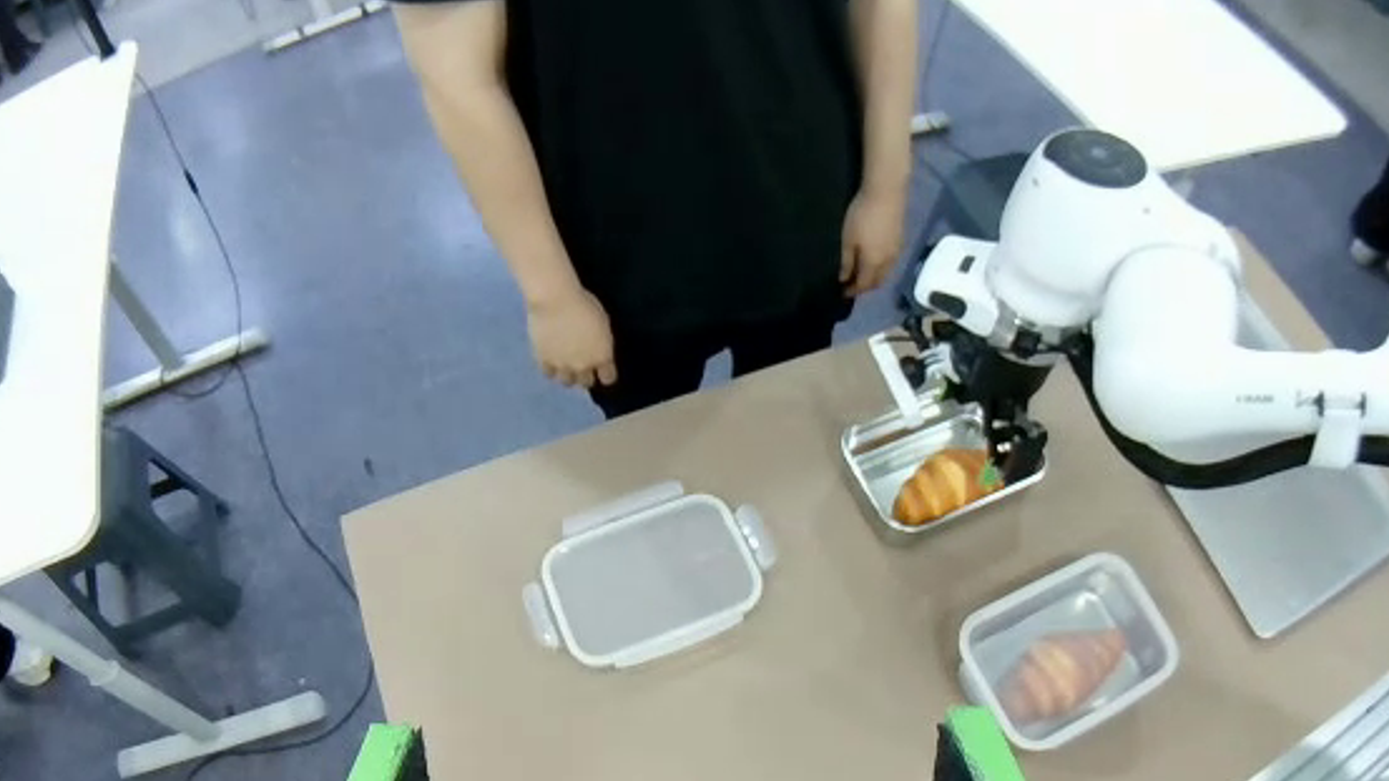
For my lab report, what is the width of the lid seen at x=641, y=586? Round it. Answer: roughly 8 inches
Camera distance of the lid seen at x=641, y=586? Round it. Answer: Looks like 33 inches.
